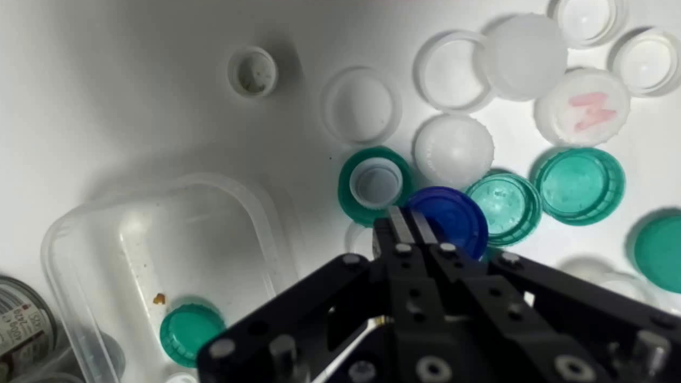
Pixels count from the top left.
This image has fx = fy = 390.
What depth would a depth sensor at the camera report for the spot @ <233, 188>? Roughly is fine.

Approx. 231mm.

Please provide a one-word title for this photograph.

Caps

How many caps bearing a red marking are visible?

There is one cap bearing a red marking.

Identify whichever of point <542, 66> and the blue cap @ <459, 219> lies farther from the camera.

Point <542, 66>.

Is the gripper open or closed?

The gripper appears to be closed.

